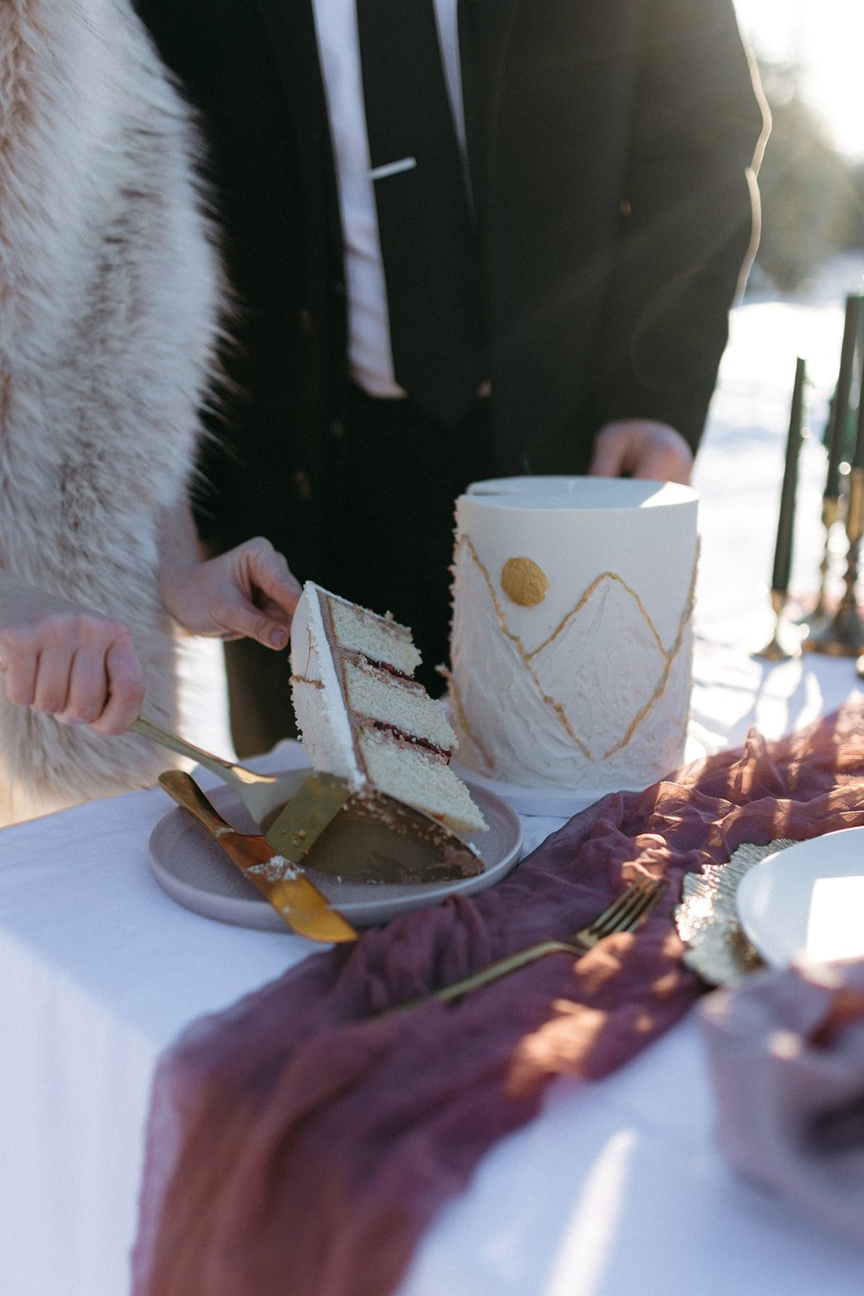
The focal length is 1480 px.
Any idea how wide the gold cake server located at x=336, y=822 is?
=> 0.048 m
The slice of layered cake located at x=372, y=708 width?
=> 0.086 m
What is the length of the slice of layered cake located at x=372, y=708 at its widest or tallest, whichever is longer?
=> 0.165 m
